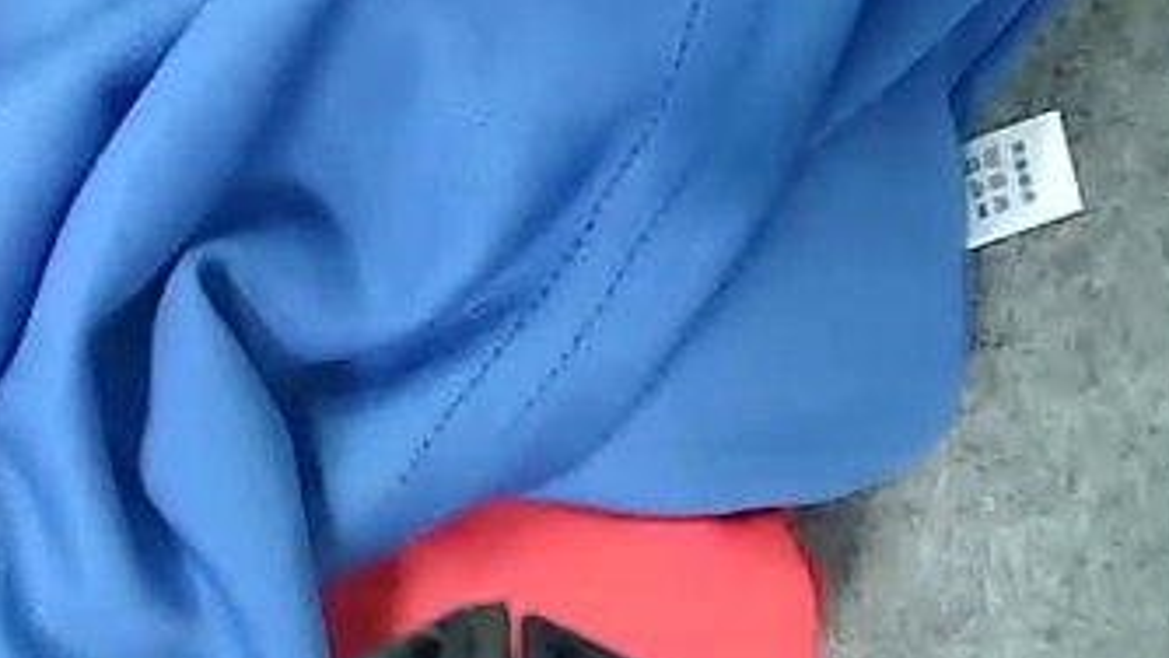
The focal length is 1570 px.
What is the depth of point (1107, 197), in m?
0.224
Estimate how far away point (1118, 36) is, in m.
0.219
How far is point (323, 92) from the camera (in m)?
0.177
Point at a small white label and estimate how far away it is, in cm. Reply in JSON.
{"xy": [1020, 176], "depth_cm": 20.5}
